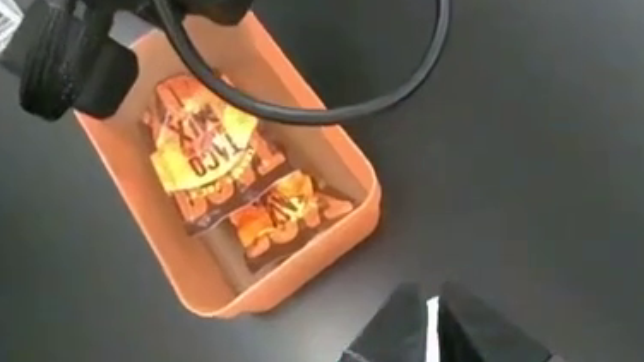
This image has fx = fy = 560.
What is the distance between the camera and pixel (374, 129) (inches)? ~15.2 inches
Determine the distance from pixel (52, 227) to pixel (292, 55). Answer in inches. ~8.5 inches
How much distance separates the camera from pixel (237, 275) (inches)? ~14.0 inches
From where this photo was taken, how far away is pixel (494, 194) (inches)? ~13.8 inches
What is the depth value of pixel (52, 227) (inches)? ~17.0 inches
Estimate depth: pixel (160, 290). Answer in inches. ~15.3 inches
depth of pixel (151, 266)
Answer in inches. ~15.6 inches
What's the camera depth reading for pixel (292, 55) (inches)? ~16.8 inches
